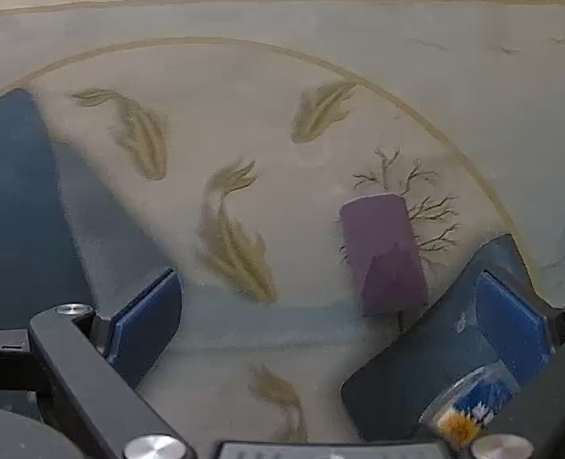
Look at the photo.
If I'm looking through this camera, how far away is pixel <308, 232>?
[A] 7.9 in
[B] 4.9 in
[C] 12.5 in
[D] 3.1 in
[A] 7.9 in
If I'm looking through this camera, how far away is pixel <62, 397>?
[A] 3.1 in
[B] 6.7 in
[A] 3.1 in
If I'm looking through this camera, how far away is pixel <85, 176>?
[A] 8.0 in
[B] 27.6 in
[C] 14.9 in
[D] 4.3 in
[A] 8.0 in
If I'm looking through this camera, how far away is pixel <182, 141>?
[A] 71.7 in
[B] 8.3 in
[C] 17.0 in
[D] 34.9 in
[B] 8.3 in
If I'm looking through this camera, how far away is pixel <206, 361>?
[A] 7.2 in
[B] 13.6 in
[A] 7.2 in
If I'm looking through this camera, how far away is pixel <152, 374>?
[A] 7.0 in
[B] 14.6 in
[C] 1.6 in
[D] 3.4 in
[A] 7.0 in
What's the distance between pixel <7, 380> and pixel <62, 397>?
[A] 1.2 in
[B] 0.7 in
[A] 1.2 in
Please tell me the depth of pixel <7, 380> as seen from the camera.
[A] 16.6 in
[B] 4.0 in
[C] 8.2 in
[B] 4.0 in
